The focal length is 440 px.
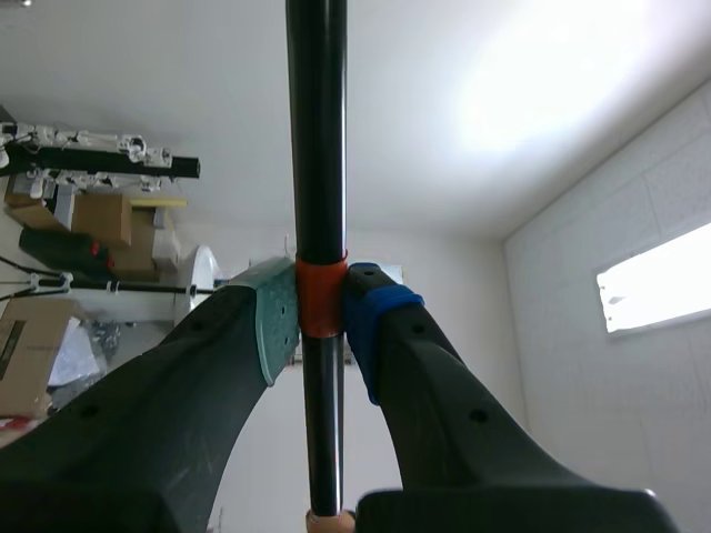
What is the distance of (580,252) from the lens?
208.7 cm

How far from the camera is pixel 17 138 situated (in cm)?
146.3

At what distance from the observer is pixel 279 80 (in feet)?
4.811

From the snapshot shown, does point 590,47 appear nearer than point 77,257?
Yes

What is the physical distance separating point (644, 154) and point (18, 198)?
8.166 ft

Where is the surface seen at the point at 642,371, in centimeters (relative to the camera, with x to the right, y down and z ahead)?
(109.2, 42.0, 167.7)

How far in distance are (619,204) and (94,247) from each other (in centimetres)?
229.4

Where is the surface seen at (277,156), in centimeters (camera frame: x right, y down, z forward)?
(-37.3, -47.2, 189.8)

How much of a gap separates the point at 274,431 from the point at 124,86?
1729mm

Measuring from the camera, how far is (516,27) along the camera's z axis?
126.5cm

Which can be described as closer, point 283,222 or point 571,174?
point 571,174

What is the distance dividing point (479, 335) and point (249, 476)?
1.519 meters

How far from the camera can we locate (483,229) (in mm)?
2683

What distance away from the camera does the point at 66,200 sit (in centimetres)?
201.1

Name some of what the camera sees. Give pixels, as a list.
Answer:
- orange band (321, 298)

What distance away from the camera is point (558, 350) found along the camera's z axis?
2.246m

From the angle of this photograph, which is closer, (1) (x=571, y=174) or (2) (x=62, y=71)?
(2) (x=62, y=71)

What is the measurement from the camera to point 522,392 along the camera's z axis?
2.594m
